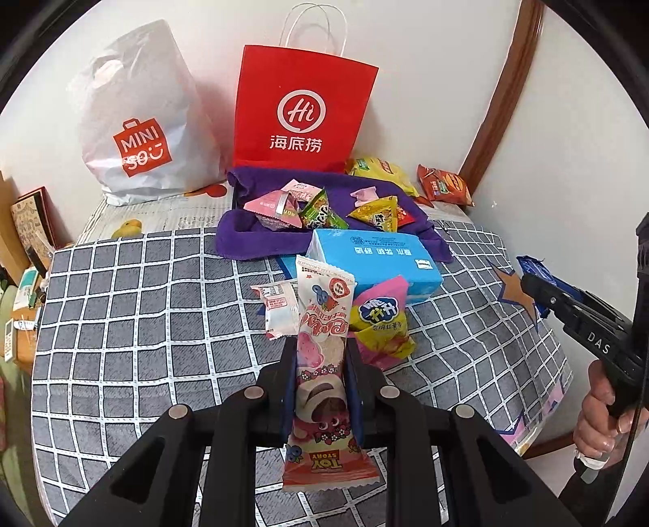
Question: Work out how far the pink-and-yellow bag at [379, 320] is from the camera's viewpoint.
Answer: Around 21.7 cm

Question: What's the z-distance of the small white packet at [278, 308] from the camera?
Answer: Around 25.2 cm

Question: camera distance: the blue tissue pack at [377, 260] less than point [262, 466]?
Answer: Nope

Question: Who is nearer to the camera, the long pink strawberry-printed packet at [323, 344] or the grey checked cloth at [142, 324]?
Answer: The long pink strawberry-printed packet

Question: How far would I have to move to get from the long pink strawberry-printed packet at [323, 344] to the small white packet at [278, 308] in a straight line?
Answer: Around 15.1 cm

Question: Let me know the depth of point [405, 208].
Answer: Around 45.9 cm

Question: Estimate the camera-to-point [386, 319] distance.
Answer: Around 21.5 cm

